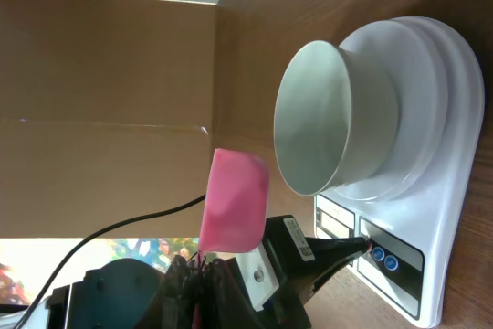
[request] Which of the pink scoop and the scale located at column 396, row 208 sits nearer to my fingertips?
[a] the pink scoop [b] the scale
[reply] a
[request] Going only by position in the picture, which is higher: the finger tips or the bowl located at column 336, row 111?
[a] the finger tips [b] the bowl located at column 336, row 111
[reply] b
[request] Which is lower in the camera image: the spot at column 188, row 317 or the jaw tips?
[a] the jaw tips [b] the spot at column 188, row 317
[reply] b
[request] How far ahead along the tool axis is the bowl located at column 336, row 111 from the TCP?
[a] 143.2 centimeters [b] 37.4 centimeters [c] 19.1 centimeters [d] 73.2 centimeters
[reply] c
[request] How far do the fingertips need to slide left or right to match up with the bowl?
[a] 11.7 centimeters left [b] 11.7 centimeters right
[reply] b
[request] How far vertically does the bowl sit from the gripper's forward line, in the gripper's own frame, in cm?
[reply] 0.4 centimeters up.
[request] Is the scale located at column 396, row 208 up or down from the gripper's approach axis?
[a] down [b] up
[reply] a
